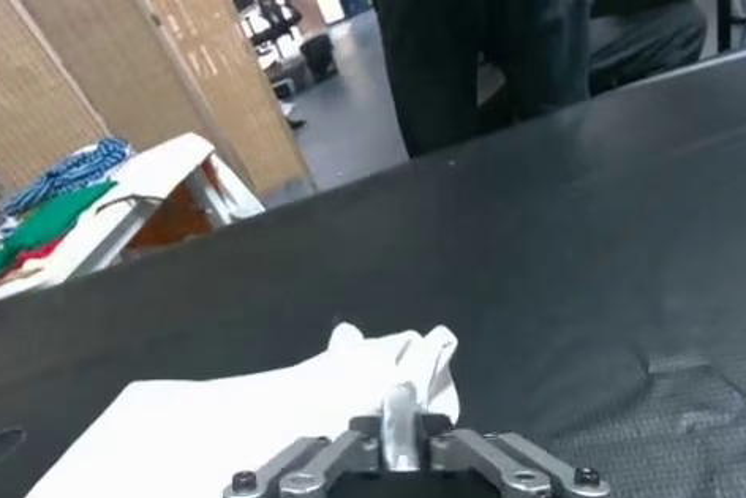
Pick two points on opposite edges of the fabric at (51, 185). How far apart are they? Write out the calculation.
Physical size ≈ 30.0 cm
Endpoints: (5, 210), (129, 145)
Size in pixels = √((129 − 5)² + (210 − 145)²) = 140 px
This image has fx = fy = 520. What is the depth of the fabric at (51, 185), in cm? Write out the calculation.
Distance from the camera = focal length × physical size ÷ size in pixels = 520 × 30.0 ÷ 140 = 111.4 cm
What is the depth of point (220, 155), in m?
2.21
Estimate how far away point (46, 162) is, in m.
2.23
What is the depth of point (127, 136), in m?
2.26
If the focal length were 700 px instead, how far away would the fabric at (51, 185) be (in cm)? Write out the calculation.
Distance from the camera = focal length × physical size ÷ size in pixels = 700 × 30.0 ÷ 140 = 150.0 cm
